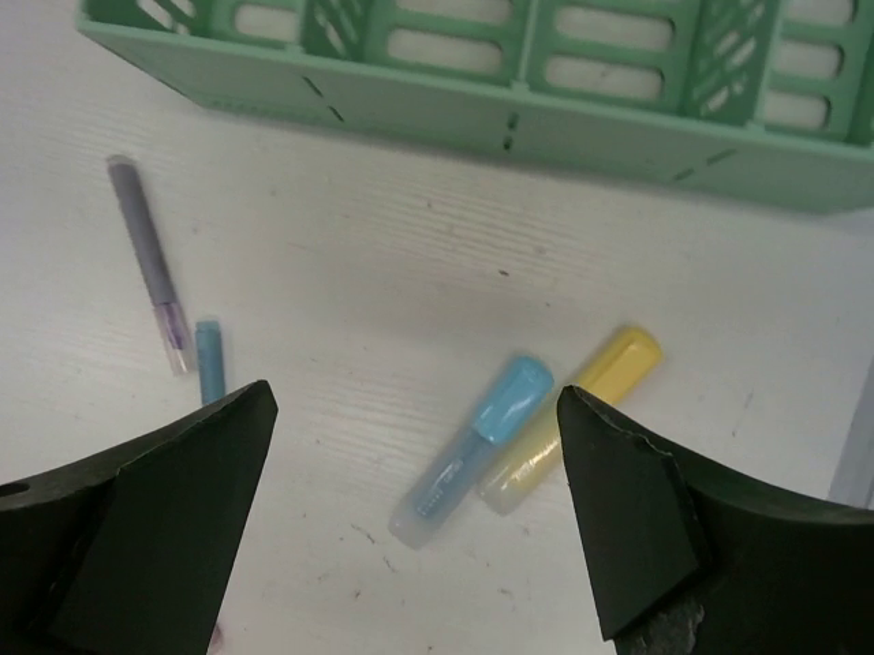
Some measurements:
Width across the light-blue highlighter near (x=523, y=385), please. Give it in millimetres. Approx. 23 millimetres.
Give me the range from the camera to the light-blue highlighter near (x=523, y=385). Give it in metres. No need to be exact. Approx. 0.27 metres.
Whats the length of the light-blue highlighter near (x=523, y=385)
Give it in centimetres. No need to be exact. Approx. 13 centimetres.
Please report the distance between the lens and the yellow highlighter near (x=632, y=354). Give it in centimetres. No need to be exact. Approx. 26 centimetres.
